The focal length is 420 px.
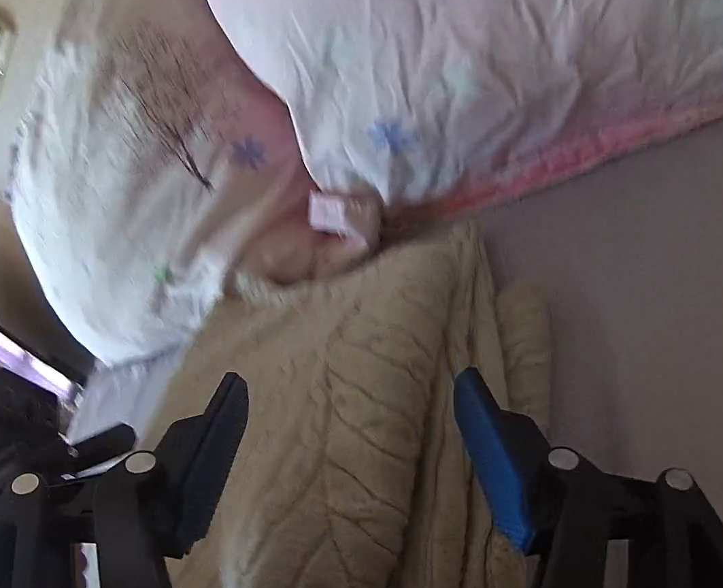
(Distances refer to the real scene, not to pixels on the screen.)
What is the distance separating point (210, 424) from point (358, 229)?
178 millimetres

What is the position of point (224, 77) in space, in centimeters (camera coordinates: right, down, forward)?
(-9.4, -14.9, 25.2)

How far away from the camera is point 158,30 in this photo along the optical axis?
22.8 cm

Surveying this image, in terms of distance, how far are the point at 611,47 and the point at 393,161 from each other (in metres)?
0.12

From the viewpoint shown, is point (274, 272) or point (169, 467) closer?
point (169, 467)

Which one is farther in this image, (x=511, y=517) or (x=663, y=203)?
(x=663, y=203)

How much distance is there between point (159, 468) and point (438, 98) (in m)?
0.17

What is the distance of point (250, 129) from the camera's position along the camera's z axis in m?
0.27

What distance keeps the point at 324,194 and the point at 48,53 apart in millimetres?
285

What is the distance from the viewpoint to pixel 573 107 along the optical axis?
0.522 ft

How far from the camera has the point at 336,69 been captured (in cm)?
17.8

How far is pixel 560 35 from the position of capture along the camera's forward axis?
130 mm

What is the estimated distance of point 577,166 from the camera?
0.635ft

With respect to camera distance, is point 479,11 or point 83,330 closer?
point 479,11

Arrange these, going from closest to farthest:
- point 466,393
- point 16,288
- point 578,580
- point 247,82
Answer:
point 578,580 → point 466,393 → point 247,82 → point 16,288

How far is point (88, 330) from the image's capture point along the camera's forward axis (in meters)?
0.44

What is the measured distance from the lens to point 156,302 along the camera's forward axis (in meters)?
0.35

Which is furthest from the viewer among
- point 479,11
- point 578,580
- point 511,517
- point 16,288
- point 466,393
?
point 16,288

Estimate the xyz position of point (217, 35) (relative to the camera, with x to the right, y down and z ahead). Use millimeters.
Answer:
(-100, -179, 240)

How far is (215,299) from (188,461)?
0.847 ft

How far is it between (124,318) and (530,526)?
16.87 inches

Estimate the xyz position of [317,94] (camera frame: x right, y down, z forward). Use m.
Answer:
(-0.022, -0.100, 0.194)

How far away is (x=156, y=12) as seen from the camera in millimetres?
222
